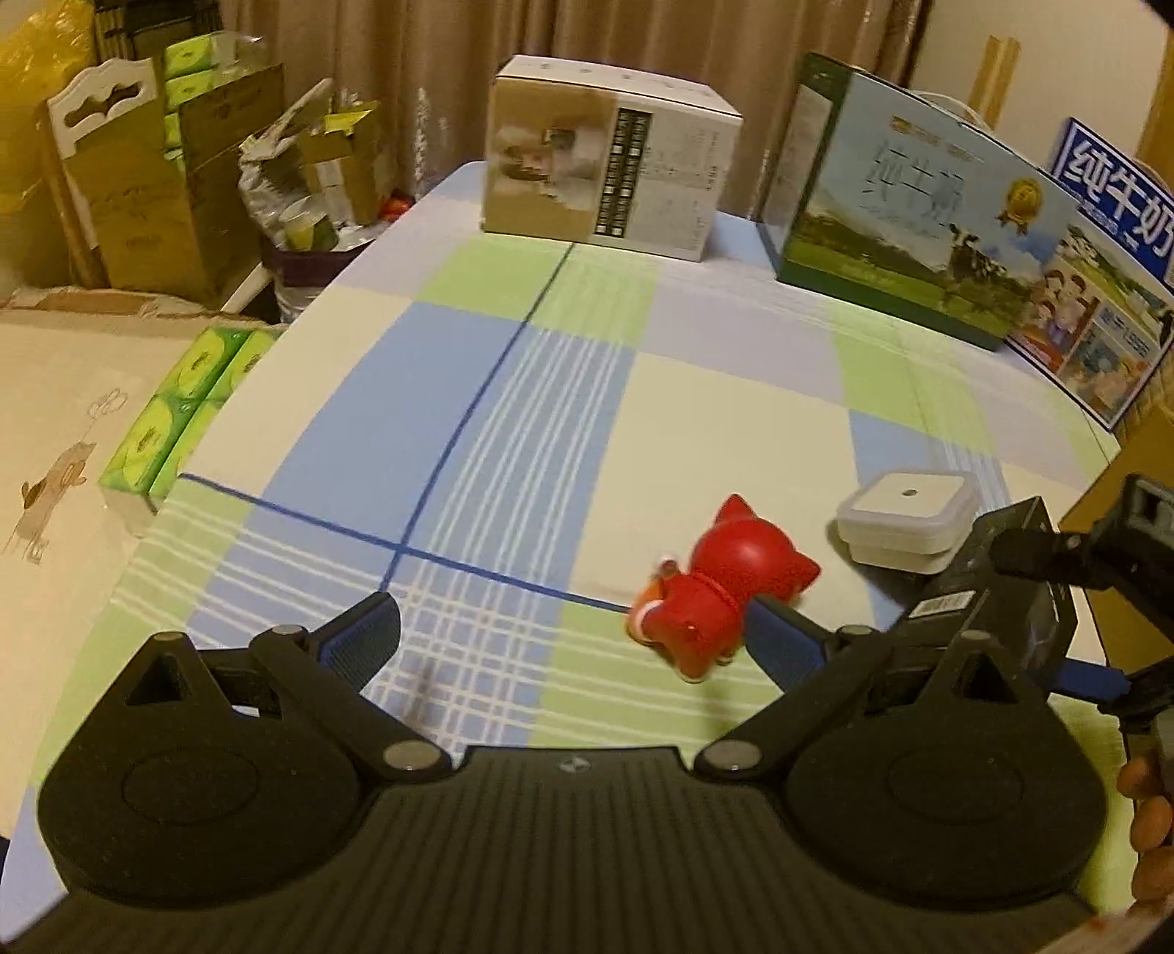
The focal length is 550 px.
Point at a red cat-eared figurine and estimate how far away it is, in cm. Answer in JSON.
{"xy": [690, 614], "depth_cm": 18.9}
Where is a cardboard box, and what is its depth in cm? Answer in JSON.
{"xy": [596, 153], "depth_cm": 35.2}
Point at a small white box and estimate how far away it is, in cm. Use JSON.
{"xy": [907, 521], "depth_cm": 21.4}
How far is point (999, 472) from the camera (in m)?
0.312
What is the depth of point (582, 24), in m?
0.940
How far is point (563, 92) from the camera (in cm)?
31.7
